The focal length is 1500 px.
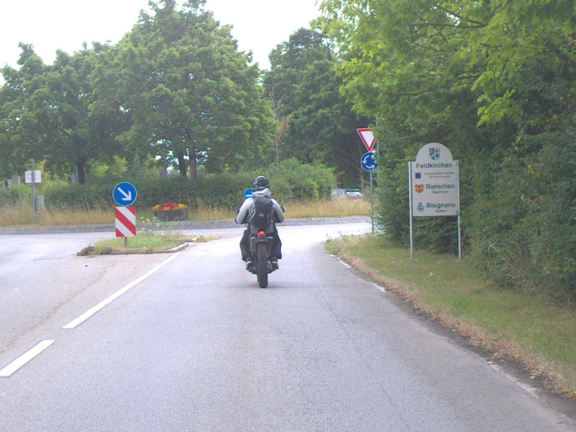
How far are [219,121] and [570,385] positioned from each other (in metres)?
55.8

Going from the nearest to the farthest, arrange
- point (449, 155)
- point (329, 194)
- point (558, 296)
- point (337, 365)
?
point (337, 365), point (558, 296), point (449, 155), point (329, 194)

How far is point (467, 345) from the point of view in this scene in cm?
1506

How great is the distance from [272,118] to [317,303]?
4191cm

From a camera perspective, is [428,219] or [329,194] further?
[329,194]

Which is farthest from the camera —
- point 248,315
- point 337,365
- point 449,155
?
point 449,155

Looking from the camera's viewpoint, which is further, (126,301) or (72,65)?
(72,65)

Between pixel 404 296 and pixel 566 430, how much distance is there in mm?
12451

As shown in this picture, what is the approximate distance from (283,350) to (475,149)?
15162 mm

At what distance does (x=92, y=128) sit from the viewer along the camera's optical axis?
65.6 m

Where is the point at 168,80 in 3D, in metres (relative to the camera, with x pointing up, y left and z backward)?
(5.54, 4.93, -61.67)

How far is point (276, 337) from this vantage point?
15.6 metres

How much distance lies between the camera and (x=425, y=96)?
3097 centimetres

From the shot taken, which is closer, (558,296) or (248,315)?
(248,315)

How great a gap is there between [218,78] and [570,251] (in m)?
42.2

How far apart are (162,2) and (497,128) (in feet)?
129

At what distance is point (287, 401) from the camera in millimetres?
10950

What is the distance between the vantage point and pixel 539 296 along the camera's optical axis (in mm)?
20754

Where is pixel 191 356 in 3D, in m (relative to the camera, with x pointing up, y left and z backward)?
(-1.29, 0.90, -13.89)

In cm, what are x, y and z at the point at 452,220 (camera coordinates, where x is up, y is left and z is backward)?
(-10, -383, -3491)

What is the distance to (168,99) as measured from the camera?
6065cm

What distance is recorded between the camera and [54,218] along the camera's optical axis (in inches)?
2434

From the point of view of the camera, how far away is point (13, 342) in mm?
14914
